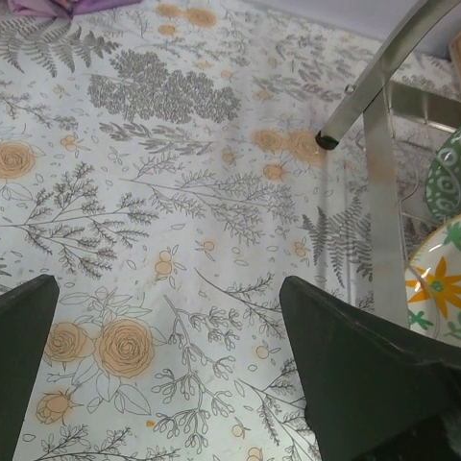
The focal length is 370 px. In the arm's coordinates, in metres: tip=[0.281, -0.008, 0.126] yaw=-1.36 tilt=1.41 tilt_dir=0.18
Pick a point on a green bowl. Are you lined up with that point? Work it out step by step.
Green bowl: pixel (459, 154)
Where the gripper would land if lowered vertically: (142, 351)
Gap right in the picture ~ 0.259 m
Gap up in the picture ~ 0.160 m
Picture right, in the arm's axes = (cos(yaw), sin(yaw)) = (cos(-1.36), sin(-1.36)) = (0.209, -0.978)
Picture up, in the arm's axes = (-sin(yaw), cos(yaw)) = (0.978, 0.209)
Move = gap right * picture right + gap up * picture up = 0.259 * (0.209, -0.978) + 0.160 * (0.978, 0.209) = (0.211, -0.220) m
New position = tip + move = (0.281, -0.008) + (0.211, -0.220) = (0.492, -0.228) m
Distance to move = sqrt(0.211**2 + (-0.220)**2) = 0.305 m
Lined up (within 0.02 m)? 0.305 >= 0.02, so no
